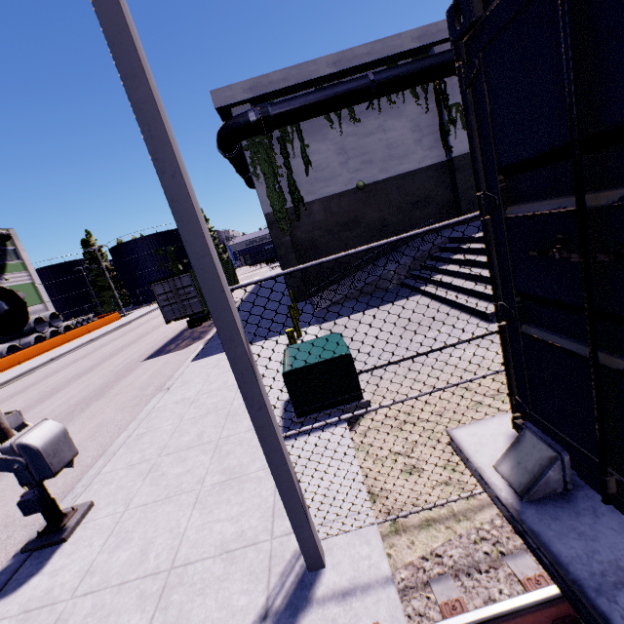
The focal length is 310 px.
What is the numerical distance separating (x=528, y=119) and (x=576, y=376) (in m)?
1.29

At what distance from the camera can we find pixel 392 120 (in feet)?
51.9

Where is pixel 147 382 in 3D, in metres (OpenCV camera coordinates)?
(-6.31, 2.72, 11.98)

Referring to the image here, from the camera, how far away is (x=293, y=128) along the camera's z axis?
51.2 ft

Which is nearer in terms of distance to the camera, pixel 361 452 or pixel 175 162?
pixel 175 162

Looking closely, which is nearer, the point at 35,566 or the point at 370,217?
the point at 35,566

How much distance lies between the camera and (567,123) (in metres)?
1.26

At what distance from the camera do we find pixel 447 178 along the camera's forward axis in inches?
653

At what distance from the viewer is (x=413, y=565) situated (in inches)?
123

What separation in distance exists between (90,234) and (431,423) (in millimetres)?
73270

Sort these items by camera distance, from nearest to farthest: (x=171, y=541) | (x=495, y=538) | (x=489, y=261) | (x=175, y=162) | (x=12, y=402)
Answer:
(x=489, y=261)
(x=175, y=162)
(x=495, y=538)
(x=171, y=541)
(x=12, y=402)

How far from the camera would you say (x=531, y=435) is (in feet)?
6.23

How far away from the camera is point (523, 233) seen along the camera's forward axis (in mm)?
1685

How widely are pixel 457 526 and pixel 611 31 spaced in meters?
4.03

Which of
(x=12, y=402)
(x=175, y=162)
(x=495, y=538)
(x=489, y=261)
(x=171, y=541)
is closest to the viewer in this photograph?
(x=489, y=261)

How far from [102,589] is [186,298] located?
46.7 ft

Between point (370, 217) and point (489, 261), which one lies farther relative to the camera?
point (370, 217)

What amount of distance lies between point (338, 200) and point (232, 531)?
15436mm

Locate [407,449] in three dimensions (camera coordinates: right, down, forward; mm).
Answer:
(1412, 2049, 4633)

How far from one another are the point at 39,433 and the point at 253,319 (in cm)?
1192

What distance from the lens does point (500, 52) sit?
1480 mm

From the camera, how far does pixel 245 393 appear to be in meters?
2.72

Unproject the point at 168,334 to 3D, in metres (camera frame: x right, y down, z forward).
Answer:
(-9.66, 1.54, 20.95)
